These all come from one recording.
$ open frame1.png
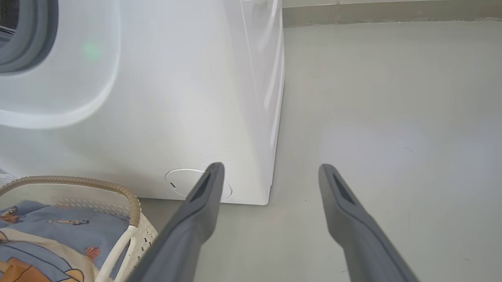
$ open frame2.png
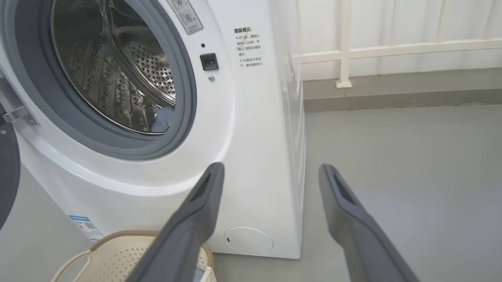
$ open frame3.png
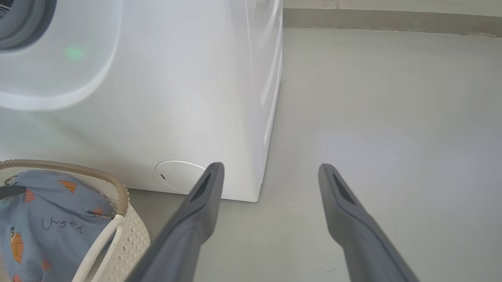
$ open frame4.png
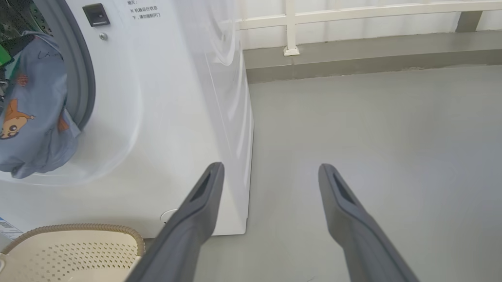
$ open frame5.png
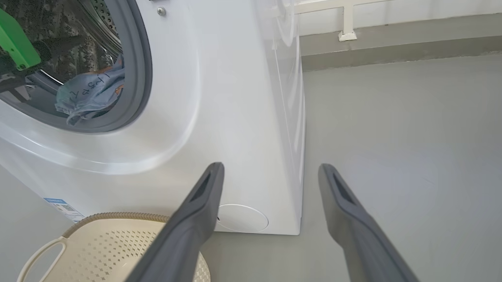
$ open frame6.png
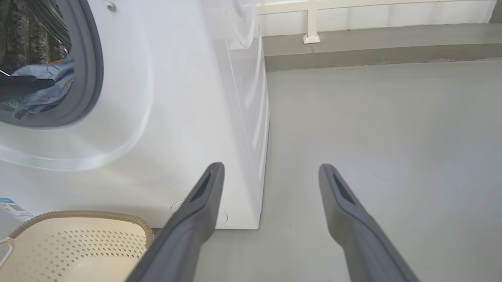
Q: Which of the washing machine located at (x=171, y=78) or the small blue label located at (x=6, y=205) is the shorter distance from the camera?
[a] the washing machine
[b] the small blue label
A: a
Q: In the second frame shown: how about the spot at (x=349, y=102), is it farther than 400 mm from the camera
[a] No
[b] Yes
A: b
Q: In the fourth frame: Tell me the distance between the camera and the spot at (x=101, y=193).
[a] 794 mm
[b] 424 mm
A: b
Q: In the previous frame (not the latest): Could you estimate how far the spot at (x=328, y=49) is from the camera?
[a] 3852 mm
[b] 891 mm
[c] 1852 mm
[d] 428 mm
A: b
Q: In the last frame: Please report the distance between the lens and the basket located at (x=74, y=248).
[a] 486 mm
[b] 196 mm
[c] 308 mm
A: a
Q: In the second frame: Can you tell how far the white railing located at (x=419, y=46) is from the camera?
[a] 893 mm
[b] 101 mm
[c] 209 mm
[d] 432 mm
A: a
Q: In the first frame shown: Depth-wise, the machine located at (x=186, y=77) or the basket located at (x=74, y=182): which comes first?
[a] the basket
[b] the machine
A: b
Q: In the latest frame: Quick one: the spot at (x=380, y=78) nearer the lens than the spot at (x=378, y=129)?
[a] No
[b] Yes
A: a
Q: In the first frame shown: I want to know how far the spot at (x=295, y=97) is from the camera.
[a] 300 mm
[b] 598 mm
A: b
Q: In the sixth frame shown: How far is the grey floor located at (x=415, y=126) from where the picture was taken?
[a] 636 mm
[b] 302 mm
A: a
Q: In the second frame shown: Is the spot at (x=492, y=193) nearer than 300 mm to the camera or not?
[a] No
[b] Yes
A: a
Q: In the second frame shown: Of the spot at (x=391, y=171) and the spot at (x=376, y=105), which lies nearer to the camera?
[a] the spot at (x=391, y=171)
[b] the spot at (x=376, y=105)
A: a
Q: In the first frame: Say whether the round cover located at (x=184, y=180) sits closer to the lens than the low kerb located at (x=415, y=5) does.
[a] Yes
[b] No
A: a
